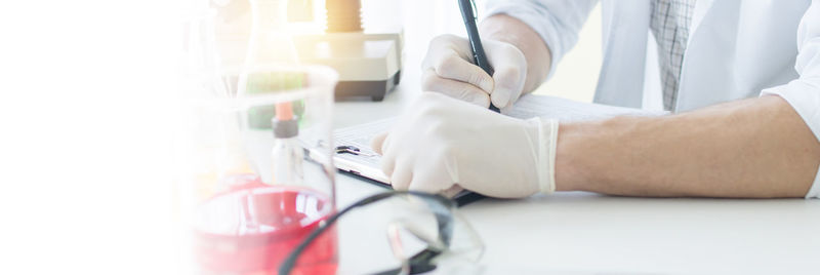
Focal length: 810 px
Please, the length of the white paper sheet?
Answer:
34.1 cm
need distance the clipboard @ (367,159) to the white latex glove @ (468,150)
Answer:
11.0 cm
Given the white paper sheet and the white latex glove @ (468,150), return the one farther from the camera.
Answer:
the white paper sheet
